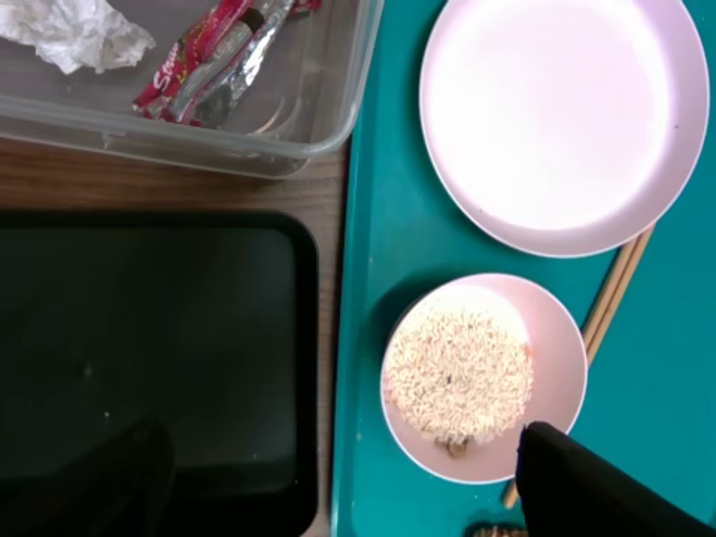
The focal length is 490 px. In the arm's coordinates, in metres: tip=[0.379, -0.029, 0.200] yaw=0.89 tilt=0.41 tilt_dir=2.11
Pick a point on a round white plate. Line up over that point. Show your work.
Round white plate: at (566, 88)
Spot straight below the gripper: (296, 303)
Error right in the image ≈ 0.170 m
Error up in the image ≈ 0.138 m
Image right, in the arm's axes = (cos(yaw), sin(yaw)) = (cos(0.89), sin(0.89)) = (0.629, 0.777)
Image up, in the arm's axes = (-sin(yaw), cos(yaw)) = (-0.777, 0.629)
Move = error right × image right + error up × image up = 0.170 × (0.629, 0.777) + 0.138 × (-0.777, 0.629) = (0.000, 0.219) m
Target = tip + move = (0.379, -0.029) + (0.000, 0.219) = (0.379, 0.190) m
Length of the move = √(0.000² + 0.219²) = 0.219 m
Lined up to begin with (within 0.02 m)? 0.219 ≥ 0.02, so no
